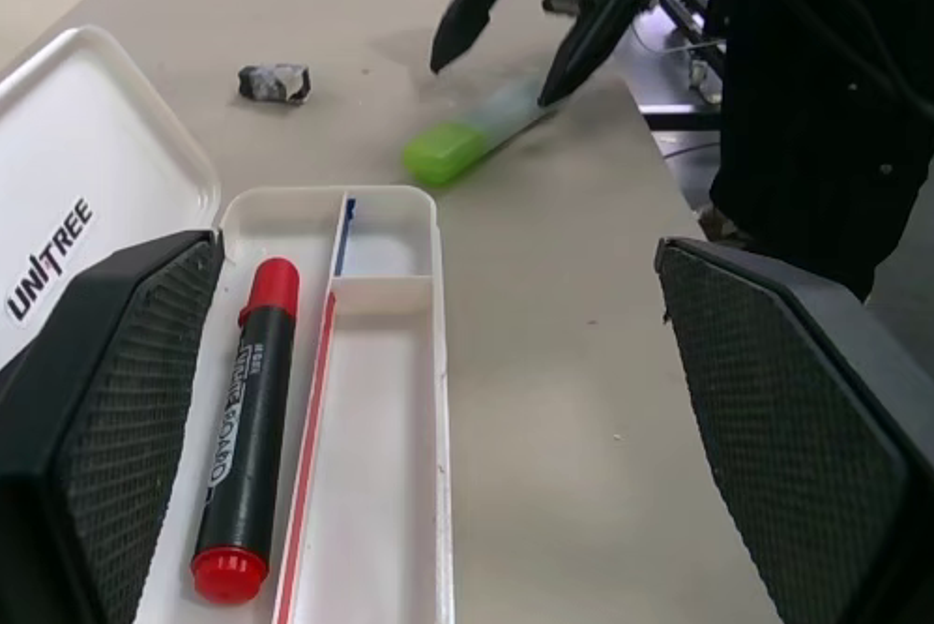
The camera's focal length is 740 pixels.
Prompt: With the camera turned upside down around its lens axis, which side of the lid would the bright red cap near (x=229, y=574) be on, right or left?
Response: left

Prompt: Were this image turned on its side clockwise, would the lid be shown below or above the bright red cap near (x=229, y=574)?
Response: above

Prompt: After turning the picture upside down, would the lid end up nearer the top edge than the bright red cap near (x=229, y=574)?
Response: no

